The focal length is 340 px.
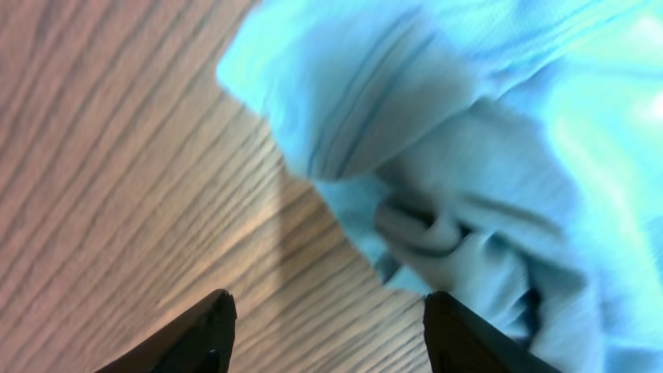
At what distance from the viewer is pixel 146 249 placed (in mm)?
154

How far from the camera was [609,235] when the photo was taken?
0.410 ft

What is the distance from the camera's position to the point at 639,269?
0.129 m

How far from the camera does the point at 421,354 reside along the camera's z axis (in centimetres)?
15.1

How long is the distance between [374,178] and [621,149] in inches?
3.57

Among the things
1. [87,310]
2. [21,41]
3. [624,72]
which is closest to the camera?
[624,72]

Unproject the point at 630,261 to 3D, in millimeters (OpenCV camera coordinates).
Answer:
(116, 29, 128)

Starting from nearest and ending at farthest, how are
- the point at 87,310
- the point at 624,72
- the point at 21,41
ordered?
the point at 624,72, the point at 21,41, the point at 87,310

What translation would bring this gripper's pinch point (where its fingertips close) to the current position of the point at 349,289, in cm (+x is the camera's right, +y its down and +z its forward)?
(0.9, 1.1, 5.2)

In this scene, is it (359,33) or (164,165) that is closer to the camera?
(359,33)

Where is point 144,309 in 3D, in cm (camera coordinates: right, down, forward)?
(-8.9, 6.0, 16.2)

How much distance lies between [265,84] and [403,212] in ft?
0.243

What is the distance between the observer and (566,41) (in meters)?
0.115

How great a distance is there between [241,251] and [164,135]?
0.194 ft

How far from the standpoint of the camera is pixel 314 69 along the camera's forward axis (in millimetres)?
128

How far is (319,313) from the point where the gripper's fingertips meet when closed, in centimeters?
6.1

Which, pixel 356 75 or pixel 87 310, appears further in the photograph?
pixel 87 310

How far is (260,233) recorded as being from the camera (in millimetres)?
145

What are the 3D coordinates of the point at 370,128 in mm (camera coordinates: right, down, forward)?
(16, -22, 129)

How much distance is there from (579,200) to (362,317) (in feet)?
0.321

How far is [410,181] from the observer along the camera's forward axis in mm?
129

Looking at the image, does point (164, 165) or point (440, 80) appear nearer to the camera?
point (440, 80)

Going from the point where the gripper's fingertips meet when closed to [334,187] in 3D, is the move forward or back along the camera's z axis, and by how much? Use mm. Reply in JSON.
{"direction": "forward", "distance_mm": 41}

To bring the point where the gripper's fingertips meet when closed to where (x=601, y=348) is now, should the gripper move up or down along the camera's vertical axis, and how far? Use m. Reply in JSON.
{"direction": "down", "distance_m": 0.032}

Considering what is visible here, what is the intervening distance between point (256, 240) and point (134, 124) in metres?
0.071

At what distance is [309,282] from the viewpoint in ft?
0.487

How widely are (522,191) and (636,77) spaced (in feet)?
0.176
